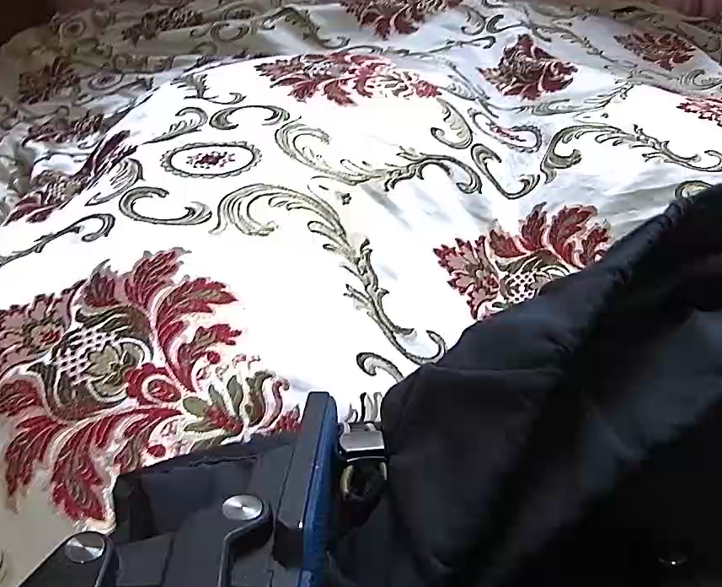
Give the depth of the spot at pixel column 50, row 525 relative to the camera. Approx. 17.4cm
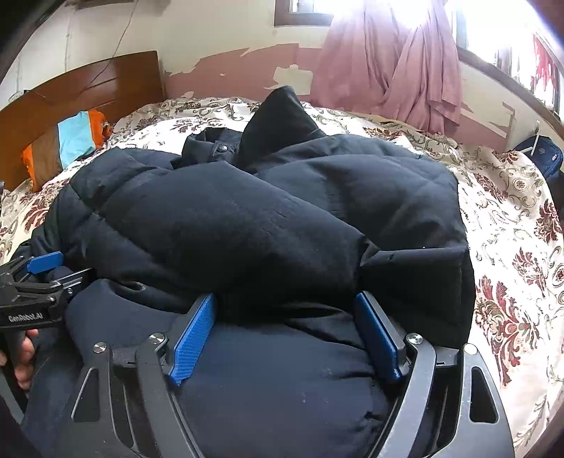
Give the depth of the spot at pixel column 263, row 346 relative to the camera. Approx. 8.9cm
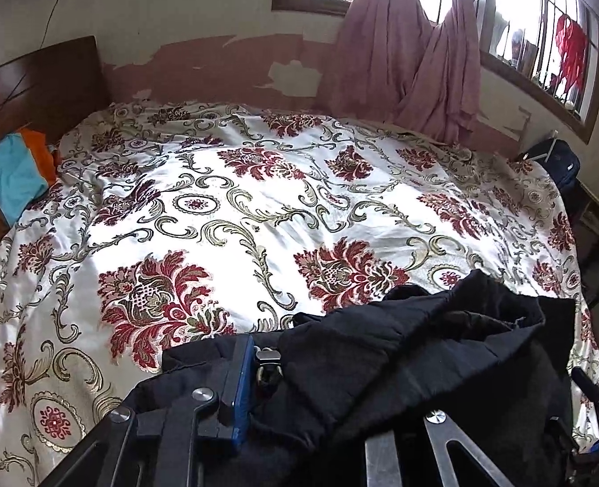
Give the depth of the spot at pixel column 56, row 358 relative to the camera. Approx. 19.5cm
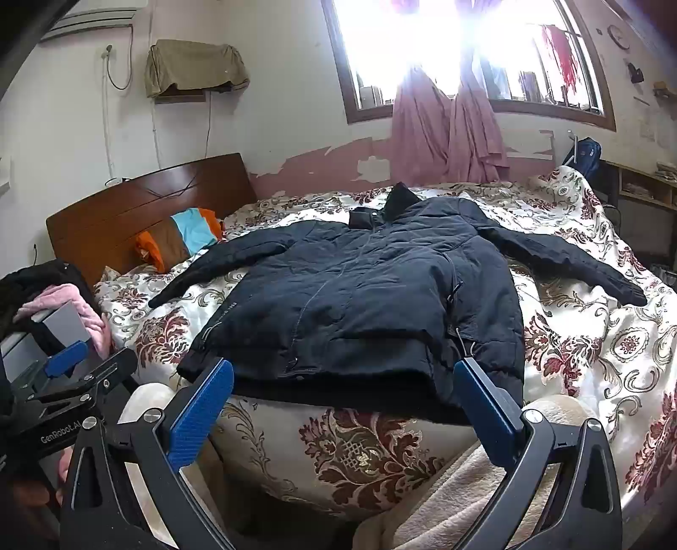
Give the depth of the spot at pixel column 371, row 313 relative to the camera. Approx. 26.3cm
